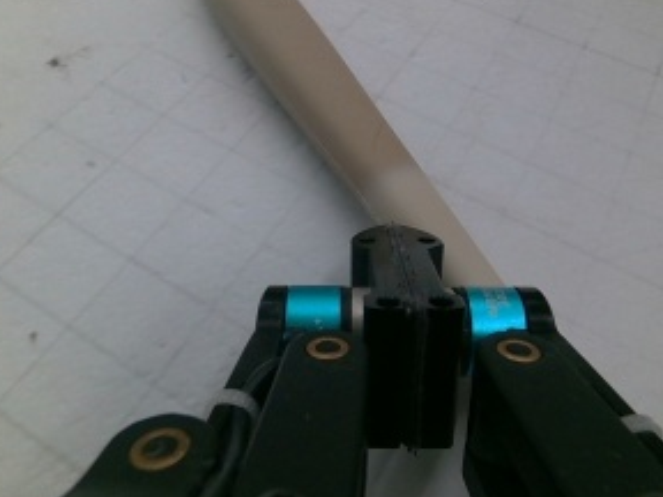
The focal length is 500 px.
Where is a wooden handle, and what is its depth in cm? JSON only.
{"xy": [270, 26], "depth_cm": 14.1}
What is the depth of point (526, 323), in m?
0.075
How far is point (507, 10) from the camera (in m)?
0.175
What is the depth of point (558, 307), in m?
0.116
